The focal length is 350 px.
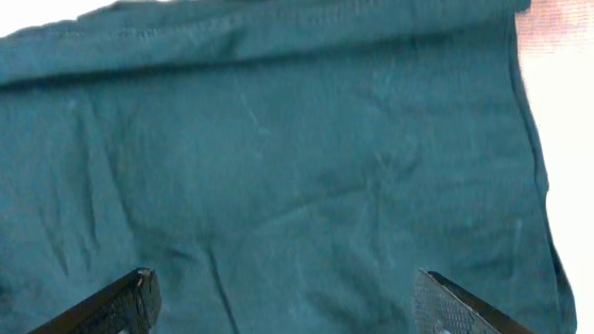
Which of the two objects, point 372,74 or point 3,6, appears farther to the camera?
point 3,6

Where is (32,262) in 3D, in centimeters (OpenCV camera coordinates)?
(-21.5, 7.7, 27.3)

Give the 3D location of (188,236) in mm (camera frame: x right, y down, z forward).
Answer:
(-77, 49, 243)

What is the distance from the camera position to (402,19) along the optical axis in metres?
0.204

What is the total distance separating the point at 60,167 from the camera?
10.31 inches

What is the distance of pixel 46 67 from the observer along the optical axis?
0.824 feet

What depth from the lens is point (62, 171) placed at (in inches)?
10.30

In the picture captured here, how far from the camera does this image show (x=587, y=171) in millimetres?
194

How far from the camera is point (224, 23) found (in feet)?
0.731

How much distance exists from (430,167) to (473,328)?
15.1 centimetres

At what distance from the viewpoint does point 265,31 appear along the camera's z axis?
219 mm

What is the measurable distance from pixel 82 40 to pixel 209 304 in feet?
0.698

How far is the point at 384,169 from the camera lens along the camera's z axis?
21.5cm

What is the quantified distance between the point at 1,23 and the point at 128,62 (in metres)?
0.126

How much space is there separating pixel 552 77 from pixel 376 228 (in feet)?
0.426

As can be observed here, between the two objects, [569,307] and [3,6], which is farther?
[3,6]

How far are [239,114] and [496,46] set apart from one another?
16.0 cm

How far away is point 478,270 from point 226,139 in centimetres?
17.7

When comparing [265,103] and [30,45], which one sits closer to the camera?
[265,103]

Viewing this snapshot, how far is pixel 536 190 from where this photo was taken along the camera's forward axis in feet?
0.654

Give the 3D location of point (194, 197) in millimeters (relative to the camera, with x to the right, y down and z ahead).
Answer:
(-71, 21, 239)
